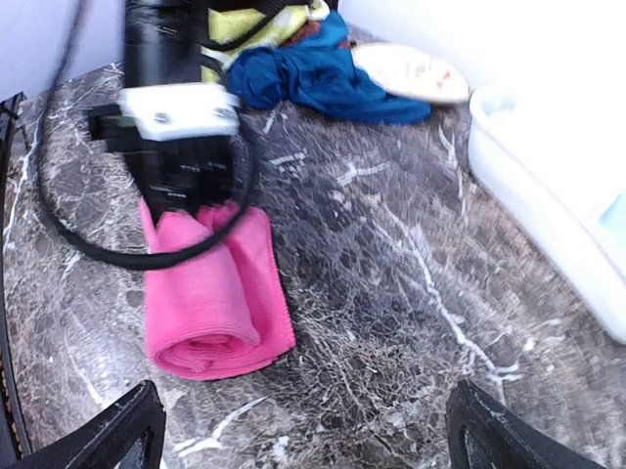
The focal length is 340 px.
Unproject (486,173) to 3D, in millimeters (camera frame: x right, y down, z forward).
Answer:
(196, -66, 319)

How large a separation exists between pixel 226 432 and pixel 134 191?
0.24 metres

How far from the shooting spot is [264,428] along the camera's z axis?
19.0cm

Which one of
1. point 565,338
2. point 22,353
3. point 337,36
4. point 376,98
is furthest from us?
point 337,36

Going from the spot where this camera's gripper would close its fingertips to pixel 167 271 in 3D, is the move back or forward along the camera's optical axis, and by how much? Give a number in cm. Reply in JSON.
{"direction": "forward", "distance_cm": 8.4}

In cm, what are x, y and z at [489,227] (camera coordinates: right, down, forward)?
(19.0, -0.8, 30.8)

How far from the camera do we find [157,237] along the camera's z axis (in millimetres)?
198

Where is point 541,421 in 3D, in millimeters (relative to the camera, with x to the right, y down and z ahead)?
(188, 148, 190)

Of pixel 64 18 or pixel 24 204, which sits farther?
pixel 64 18

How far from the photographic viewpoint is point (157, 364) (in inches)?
6.66

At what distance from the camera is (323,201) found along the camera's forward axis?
0.31 m

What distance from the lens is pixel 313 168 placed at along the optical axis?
0.34 metres

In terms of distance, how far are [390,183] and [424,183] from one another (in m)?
0.04

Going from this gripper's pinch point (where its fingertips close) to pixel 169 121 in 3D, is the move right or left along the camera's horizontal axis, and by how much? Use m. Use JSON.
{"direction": "left", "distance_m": 0.053}

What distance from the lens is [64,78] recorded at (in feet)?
1.61

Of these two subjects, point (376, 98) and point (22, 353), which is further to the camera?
point (376, 98)

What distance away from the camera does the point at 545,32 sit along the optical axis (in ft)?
1.18

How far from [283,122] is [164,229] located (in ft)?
0.77

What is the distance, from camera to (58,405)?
17.6 centimetres

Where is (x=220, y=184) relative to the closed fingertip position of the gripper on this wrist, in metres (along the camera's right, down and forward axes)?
(-0.032, -0.072, 0.031)

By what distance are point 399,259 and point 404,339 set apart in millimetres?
72

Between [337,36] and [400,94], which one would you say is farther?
[337,36]

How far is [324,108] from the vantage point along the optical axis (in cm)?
39.0

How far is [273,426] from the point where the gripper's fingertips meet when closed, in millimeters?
122

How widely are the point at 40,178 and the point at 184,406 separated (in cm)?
31.7

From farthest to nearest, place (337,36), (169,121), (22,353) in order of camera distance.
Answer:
(337,36), (22,353), (169,121)

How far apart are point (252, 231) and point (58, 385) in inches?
7.85
